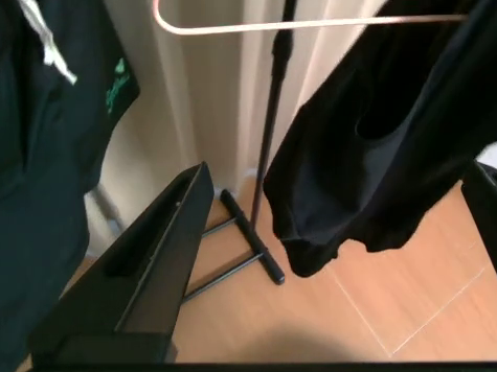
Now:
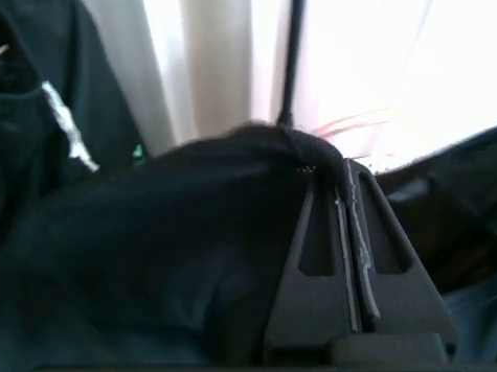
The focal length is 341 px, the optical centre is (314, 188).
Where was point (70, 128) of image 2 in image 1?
[43, 26]
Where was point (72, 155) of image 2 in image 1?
[47, 60]
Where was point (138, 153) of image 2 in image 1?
[121, 68]
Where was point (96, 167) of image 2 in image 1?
[74, 79]
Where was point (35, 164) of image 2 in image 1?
[2, 68]
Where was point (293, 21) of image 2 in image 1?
out of view
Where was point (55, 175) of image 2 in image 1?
[29, 83]
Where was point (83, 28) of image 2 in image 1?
out of view
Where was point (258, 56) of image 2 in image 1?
out of view
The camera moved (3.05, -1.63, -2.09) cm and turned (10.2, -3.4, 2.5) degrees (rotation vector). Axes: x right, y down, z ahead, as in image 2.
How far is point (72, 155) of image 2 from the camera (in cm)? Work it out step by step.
Same point in image 1: (47, 60)
Lens distortion: small
Corrected for the turn = (47, 60) rotated by (-10.2, 3.4, -2.5) degrees = (85, 140)
Parallax in y = 140 - 155 = -15 px
Pixels from centre = 140 - 188 = -48 px
Depth = (focal length * move down - pixels from centre * move ahead) / parallax = (341 * (-1.63) - (-48) * (-2.09)) / (-15) = (-555.83 - 100.32) / (-15) = -656.15 / (-15) = 43.7 cm
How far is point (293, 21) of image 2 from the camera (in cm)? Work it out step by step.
Same point in image 1: out of view, so can't triangulate
Depth by eye: about 49.0 cm
